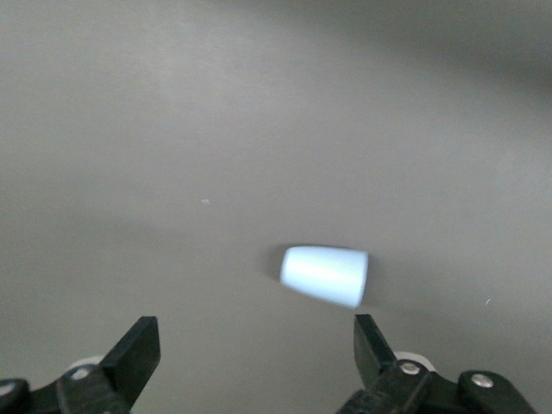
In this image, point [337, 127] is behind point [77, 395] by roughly 37.1 cm.
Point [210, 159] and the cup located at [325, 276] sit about 23.5 cm from each other.
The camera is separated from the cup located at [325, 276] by 44.7 cm.
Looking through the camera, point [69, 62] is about 49.0 cm away.
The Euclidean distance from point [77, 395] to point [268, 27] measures 47.1 cm.
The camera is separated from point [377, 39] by 44.2 cm.
